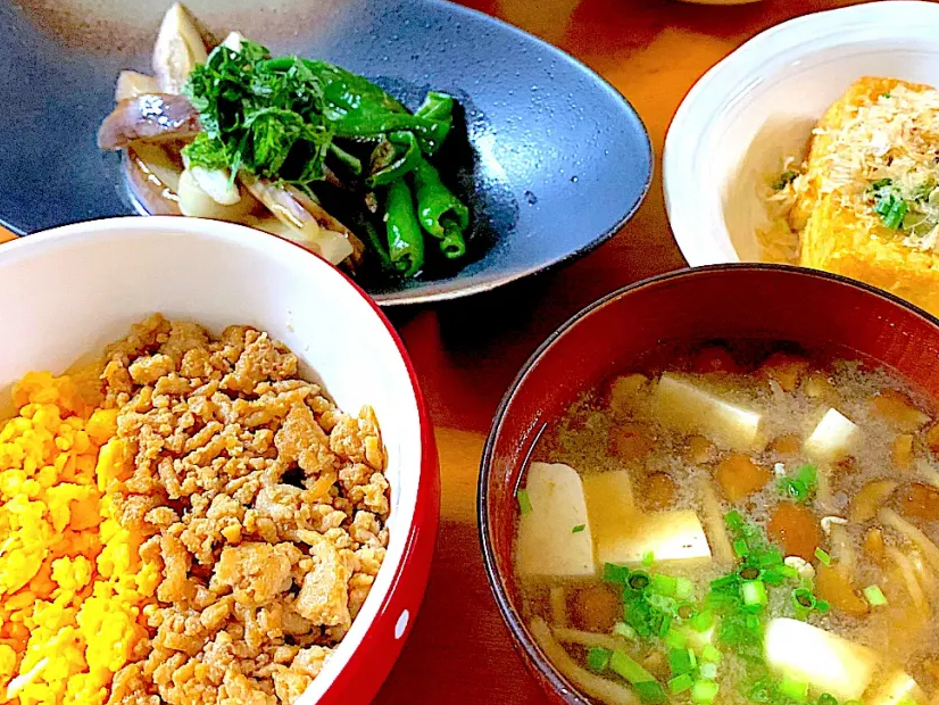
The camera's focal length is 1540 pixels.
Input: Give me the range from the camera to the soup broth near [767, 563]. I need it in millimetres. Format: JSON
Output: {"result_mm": 314}
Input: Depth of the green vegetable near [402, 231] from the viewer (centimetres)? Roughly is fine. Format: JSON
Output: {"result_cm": 39}
